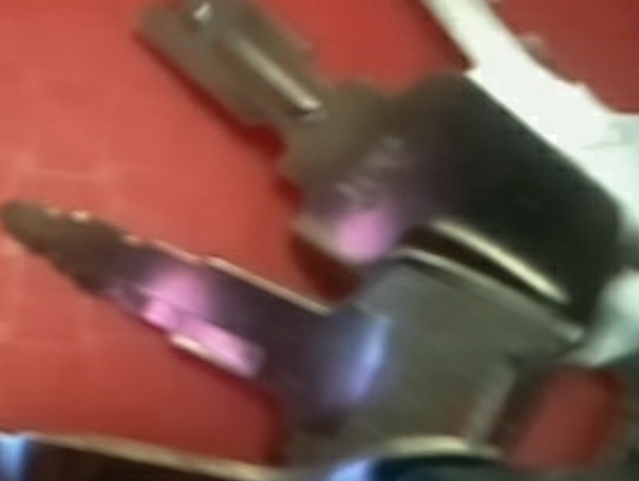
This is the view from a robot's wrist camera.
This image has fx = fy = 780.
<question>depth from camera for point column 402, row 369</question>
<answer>74 mm</answer>
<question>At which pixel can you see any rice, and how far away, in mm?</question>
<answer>no rice in view</answer>
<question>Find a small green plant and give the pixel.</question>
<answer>not found</answer>
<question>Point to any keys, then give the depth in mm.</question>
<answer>column 482, row 246, 78 mm</answer>
